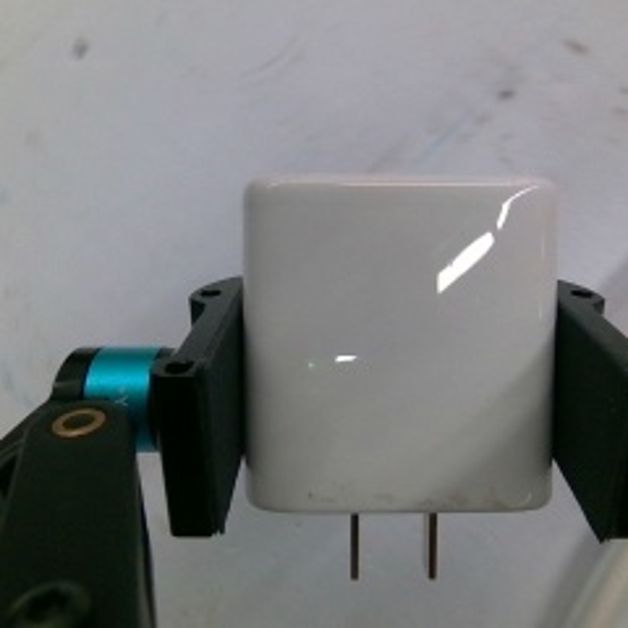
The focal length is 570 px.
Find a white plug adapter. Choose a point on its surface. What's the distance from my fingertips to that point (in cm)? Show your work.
Where the fingertips would meet: pixel (388, 351), depth ≈ 11.4 cm
White plug adapter: pixel (399, 268), depth ≈ 8.8 cm
Ahead = object depth - fingertip depth = 8.8 - 11.4 = -2.6 cm
Right of the fingertips ≈ -0.1 cm
Down from the fingertips ≈ -1.5 cm
Straight-line distance = sqrt(ahead^2 + right^2 + down^2) = sqrt((-2.6)^2 + (-0.1)^2 + (-1.5)^2) = 3.0 cm
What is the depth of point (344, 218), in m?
0.087
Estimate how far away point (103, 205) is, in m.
0.187
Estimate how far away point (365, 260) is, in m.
0.088
